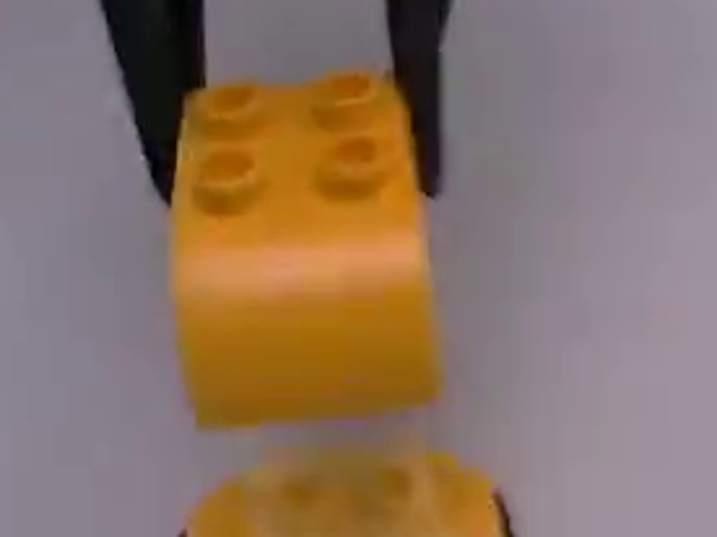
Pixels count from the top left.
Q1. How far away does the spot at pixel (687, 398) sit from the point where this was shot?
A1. 235 millimeters

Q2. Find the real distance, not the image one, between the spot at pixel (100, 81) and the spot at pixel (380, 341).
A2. 242 millimeters

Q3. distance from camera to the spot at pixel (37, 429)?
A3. 238 millimeters

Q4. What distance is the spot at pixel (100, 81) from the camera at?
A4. 342 millimeters

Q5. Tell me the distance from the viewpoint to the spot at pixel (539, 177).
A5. 300 millimeters

